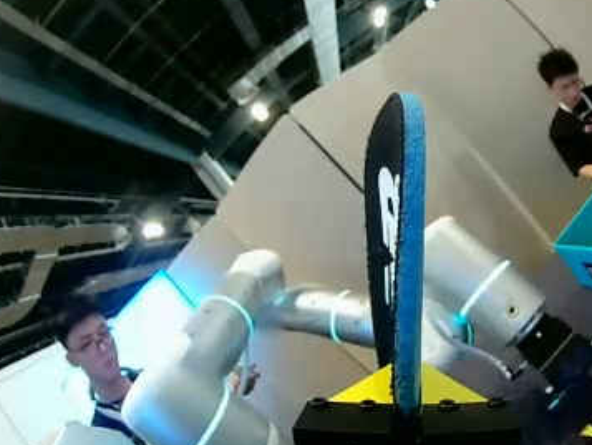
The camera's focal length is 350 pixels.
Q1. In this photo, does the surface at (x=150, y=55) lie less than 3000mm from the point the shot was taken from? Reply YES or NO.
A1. NO

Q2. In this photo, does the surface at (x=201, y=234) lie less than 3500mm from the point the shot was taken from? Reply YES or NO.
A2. YES

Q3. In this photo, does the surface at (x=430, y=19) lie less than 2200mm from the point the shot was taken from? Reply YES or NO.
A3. YES

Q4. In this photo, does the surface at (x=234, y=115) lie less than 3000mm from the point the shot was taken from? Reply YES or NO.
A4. NO

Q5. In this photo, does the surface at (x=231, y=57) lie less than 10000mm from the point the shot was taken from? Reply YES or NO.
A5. YES

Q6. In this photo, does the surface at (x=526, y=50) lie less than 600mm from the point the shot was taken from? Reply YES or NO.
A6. NO

